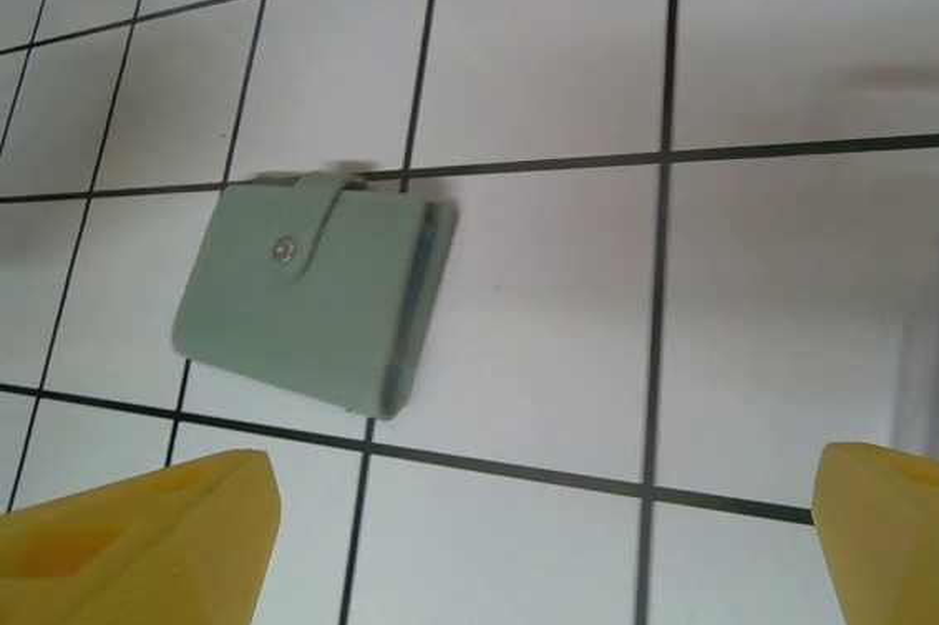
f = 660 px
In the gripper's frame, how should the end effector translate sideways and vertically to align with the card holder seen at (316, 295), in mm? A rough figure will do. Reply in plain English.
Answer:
Go 79mm to the left and 50mm down.
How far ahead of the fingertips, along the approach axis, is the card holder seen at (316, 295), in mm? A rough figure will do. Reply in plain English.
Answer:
Looks like 131mm.
